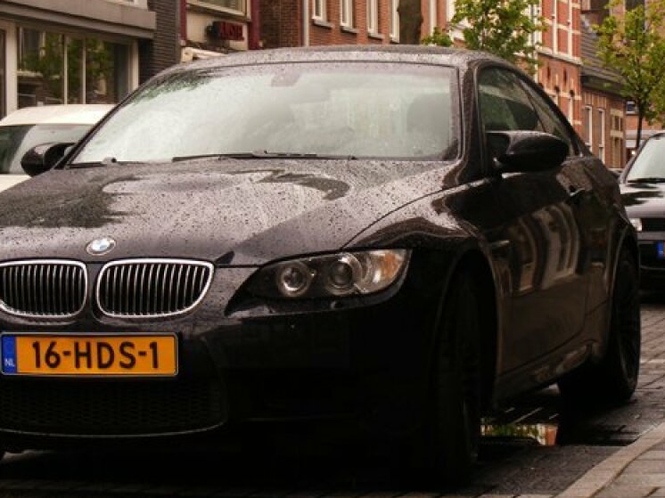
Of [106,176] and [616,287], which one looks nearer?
[106,176]

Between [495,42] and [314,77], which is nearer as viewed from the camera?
[314,77]

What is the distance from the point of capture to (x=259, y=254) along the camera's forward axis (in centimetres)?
624

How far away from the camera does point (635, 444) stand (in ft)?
25.2

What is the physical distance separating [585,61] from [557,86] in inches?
276

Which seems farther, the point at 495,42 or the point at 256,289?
the point at 495,42

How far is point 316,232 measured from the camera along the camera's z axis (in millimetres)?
6327

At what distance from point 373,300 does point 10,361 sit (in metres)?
1.19

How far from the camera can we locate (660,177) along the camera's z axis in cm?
1776

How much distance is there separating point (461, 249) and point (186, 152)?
4.40 feet

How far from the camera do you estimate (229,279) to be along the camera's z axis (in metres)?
6.20

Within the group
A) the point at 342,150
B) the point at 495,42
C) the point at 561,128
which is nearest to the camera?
the point at 342,150

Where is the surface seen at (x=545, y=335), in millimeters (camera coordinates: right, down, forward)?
(850, 344, 7867)

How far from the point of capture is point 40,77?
29.2m

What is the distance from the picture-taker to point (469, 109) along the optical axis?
7.64m

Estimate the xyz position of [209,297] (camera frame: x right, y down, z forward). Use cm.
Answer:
(-39, 15, 617)

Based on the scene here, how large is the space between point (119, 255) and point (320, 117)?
1569 mm

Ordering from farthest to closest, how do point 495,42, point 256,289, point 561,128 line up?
point 495,42 > point 561,128 > point 256,289

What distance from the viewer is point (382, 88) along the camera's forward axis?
7763 mm

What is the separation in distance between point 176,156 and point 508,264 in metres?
1.34

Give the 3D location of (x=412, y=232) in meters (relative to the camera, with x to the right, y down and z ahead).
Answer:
(0.26, -0.06, 6.48)

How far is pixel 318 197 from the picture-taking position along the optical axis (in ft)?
21.7

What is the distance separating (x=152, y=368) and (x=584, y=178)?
3.31 m
